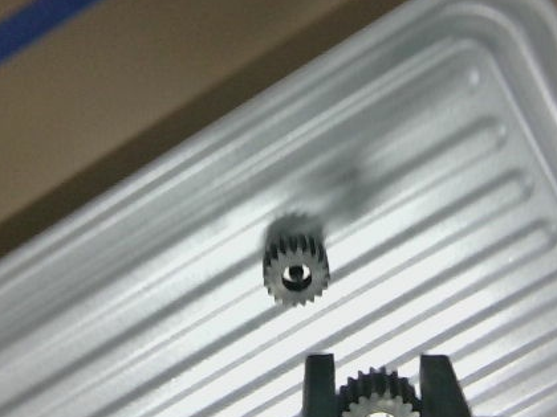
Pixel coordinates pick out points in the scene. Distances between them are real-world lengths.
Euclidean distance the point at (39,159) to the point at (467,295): 14 cm.
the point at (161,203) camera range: 20 cm.
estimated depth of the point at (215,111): 19 cm.
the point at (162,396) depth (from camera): 22 cm.
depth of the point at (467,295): 20 cm.
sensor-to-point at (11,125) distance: 19 cm.
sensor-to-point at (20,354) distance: 21 cm.
